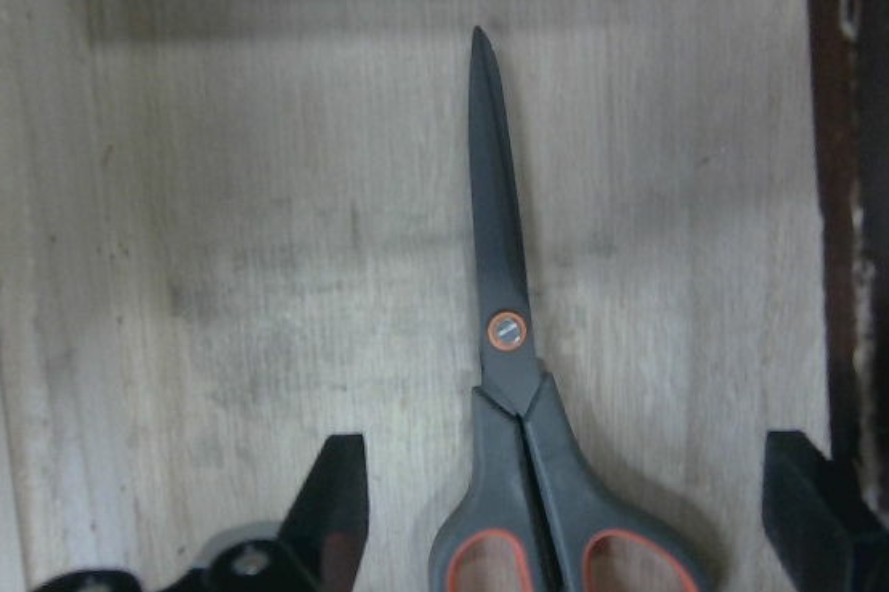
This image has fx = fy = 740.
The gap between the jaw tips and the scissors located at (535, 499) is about 49 millimetres.
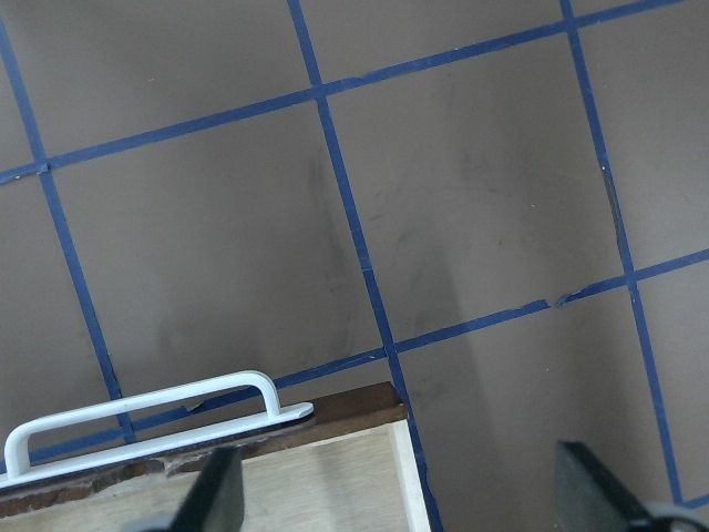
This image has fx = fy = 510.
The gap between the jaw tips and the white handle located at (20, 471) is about 268 millimetres.
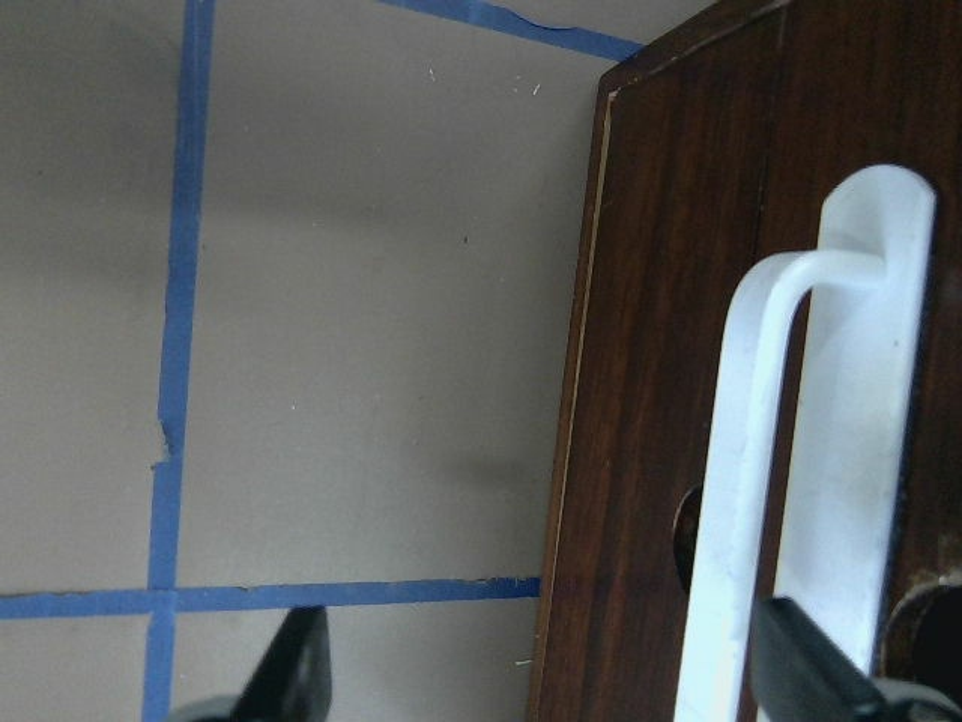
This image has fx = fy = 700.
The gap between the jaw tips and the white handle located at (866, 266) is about 107 millimetres.
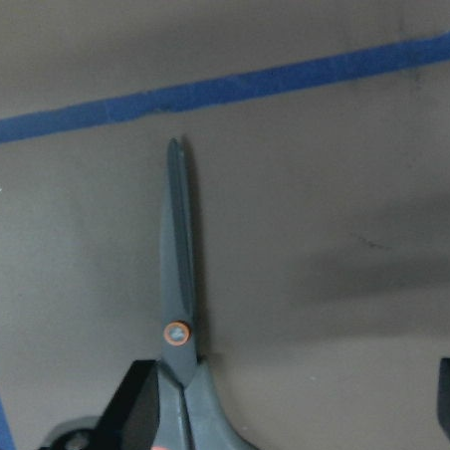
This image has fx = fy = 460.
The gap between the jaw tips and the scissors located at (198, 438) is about 64 millimetres.
